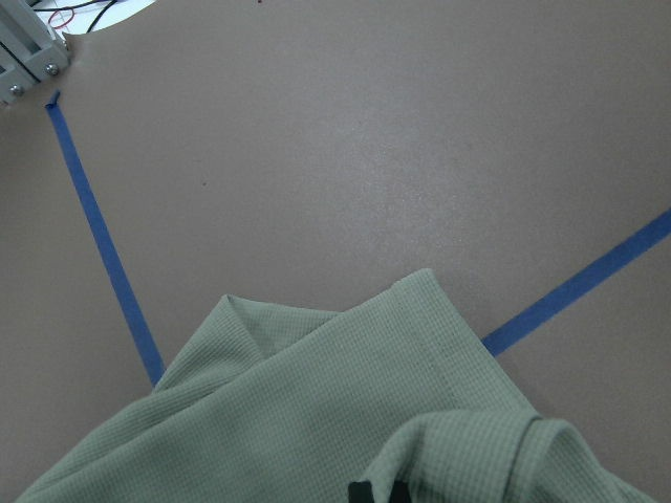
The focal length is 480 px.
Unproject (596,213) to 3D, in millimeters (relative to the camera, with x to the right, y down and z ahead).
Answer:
(133, -19, 248)

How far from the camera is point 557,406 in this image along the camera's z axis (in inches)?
8.31

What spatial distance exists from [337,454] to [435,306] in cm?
8.2

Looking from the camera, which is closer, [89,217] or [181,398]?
[181,398]

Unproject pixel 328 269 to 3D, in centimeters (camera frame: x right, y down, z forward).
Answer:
(-0.4, 1.1, 26.7)

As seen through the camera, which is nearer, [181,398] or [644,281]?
[644,281]

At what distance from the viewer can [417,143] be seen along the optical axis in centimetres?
29.5

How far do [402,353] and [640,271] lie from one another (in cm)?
11.9

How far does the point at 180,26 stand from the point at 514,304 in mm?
346

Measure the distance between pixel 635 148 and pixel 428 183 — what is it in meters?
0.111

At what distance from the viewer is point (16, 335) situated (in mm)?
292

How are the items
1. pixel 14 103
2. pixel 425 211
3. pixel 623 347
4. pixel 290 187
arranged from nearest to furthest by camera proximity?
1. pixel 623 347
2. pixel 425 211
3. pixel 290 187
4. pixel 14 103

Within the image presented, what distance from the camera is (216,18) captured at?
1.305 ft

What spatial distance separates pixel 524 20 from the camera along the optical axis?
32.2cm

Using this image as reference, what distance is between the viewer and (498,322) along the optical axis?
0.766 feet

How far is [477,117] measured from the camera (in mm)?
294

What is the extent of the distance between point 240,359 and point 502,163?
180mm

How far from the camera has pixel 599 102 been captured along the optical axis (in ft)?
0.917

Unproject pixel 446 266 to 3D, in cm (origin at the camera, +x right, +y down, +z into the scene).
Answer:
(5.7, 0.9, 25.3)

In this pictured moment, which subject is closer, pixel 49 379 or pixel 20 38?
pixel 49 379

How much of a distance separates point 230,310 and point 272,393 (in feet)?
0.175

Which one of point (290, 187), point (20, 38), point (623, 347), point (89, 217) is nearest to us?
point (623, 347)

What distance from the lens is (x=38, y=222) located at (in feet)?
1.094
